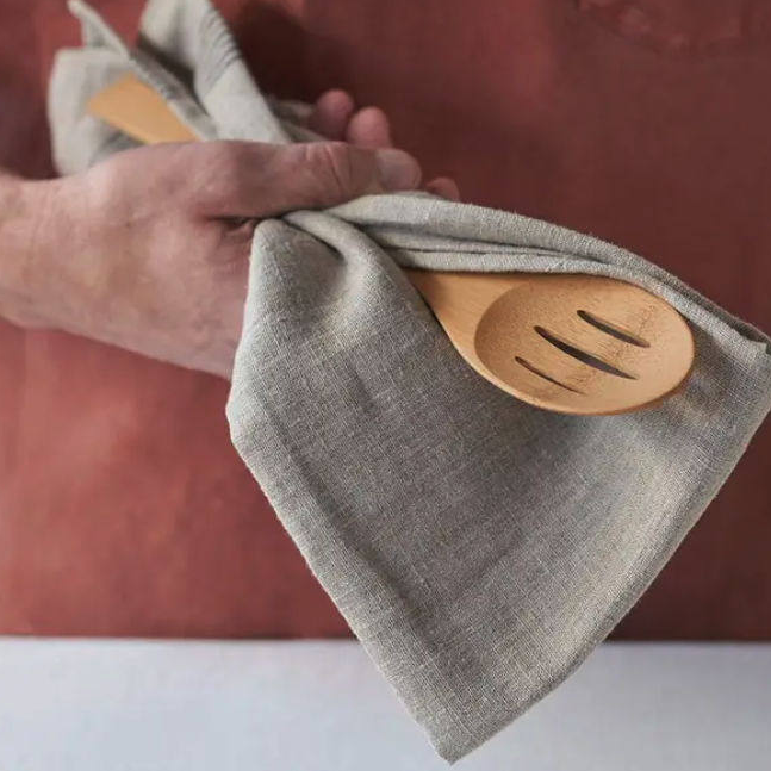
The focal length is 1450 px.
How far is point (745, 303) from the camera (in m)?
0.838
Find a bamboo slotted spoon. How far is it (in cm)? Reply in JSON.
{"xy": [513, 310], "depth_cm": 63.7}
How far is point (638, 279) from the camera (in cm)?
62.1
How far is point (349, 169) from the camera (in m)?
0.719
